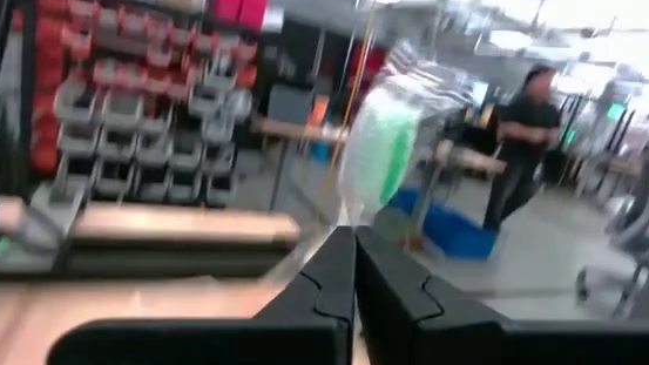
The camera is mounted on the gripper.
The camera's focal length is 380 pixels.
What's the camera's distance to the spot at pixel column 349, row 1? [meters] Maybe 4.185 m.
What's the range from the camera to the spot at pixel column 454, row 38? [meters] Close to 4.682 m.
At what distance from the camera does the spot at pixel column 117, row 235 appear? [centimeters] Somewhere near 41.6 cm.
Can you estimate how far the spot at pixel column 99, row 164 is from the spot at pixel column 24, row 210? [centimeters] Roughly 159.1 cm.
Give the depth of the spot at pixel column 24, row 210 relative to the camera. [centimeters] Around 36.3 cm.
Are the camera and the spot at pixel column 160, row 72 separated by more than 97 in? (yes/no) No
